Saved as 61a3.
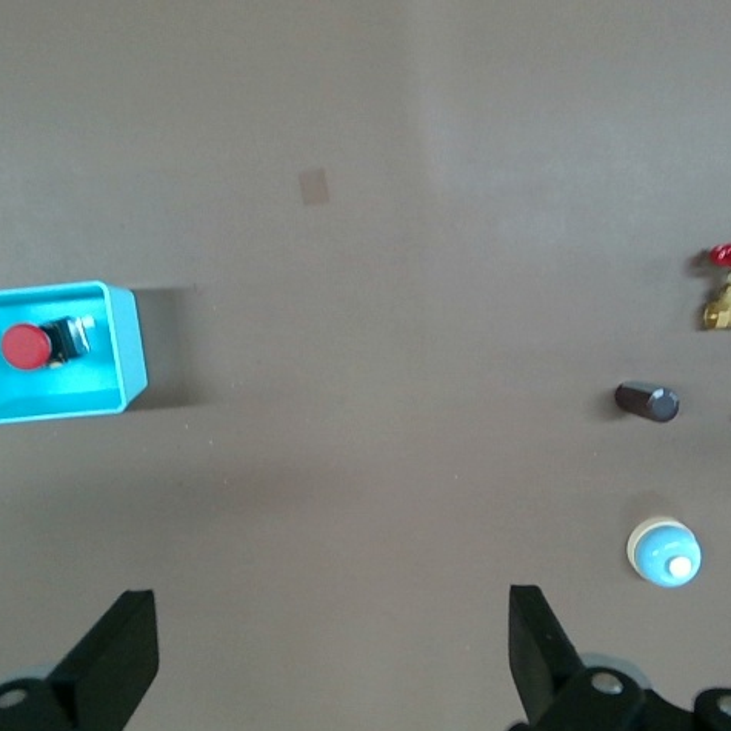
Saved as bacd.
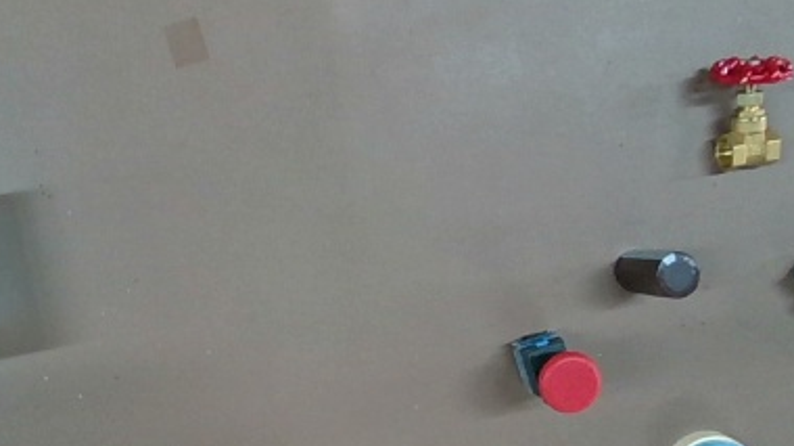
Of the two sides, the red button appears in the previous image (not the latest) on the left.
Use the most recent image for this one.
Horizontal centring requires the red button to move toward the left.
